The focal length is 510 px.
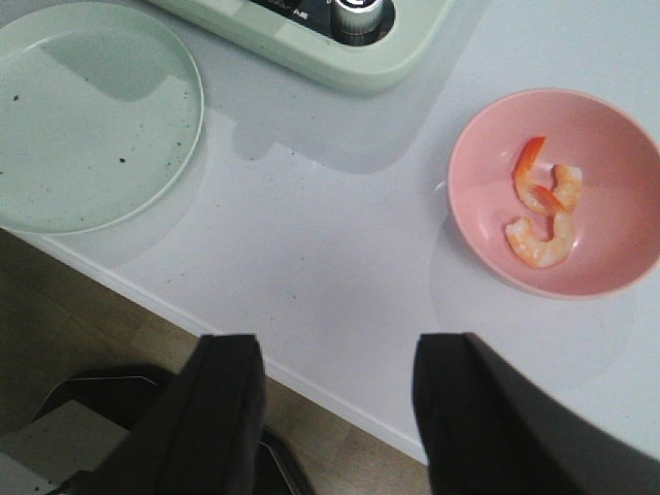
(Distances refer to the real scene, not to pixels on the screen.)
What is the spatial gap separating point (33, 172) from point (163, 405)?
1.110 feet

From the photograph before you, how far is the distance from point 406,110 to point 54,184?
0.26 m

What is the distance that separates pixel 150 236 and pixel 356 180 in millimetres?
151

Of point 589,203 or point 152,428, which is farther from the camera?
point 589,203

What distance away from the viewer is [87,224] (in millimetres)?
352

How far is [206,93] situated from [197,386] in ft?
1.09

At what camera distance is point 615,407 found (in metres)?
0.32

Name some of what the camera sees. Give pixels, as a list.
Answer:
- pink bowl (485, 249)

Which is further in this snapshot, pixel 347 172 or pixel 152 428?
pixel 347 172

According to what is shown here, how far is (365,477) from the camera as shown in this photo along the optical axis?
3.395 feet

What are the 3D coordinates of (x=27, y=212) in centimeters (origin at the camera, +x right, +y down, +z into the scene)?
(-20.7, -1.6, 35.4)

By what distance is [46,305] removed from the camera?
1120 mm

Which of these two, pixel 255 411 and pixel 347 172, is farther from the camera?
pixel 347 172

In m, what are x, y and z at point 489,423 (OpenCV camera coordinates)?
(0.027, 0.031, 0.085)

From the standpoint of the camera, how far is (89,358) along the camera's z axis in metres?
1.09

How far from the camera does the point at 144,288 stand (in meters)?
0.34

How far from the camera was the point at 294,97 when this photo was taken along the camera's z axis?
0.39 m

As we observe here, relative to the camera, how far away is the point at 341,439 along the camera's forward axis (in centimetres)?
105.4
